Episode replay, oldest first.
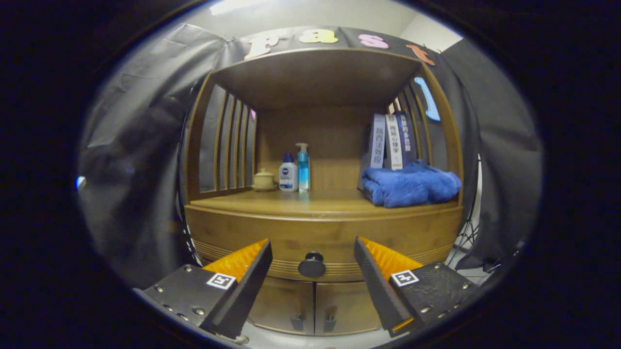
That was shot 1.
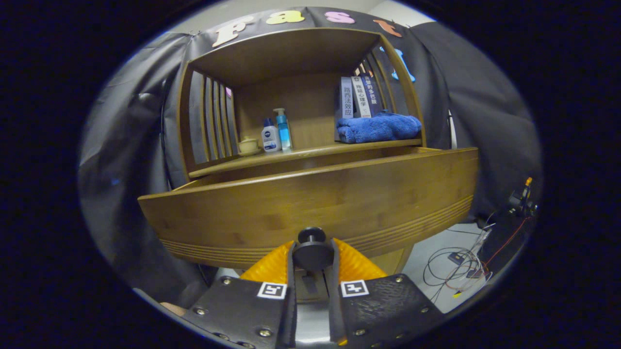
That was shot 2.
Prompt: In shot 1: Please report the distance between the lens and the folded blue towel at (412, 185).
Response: 0.225 m

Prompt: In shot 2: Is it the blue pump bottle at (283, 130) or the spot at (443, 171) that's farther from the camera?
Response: The blue pump bottle at (283, 130)

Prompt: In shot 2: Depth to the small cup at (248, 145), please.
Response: 0.545 m

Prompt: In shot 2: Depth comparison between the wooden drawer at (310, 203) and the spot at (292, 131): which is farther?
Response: The spot at (292, 131)

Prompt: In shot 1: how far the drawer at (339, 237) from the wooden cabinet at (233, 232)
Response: 0.185 m

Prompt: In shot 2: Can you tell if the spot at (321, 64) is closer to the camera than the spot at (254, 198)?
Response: No

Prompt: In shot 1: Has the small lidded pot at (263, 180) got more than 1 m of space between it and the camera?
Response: No

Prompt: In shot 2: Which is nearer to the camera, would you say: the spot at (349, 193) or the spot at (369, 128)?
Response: The spot at (349, 193)

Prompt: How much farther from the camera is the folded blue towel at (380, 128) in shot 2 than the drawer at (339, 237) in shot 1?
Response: 0.063 m

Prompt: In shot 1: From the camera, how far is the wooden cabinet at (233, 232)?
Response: 0.243 m

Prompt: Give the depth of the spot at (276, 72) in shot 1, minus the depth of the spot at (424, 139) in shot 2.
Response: 0.046 m

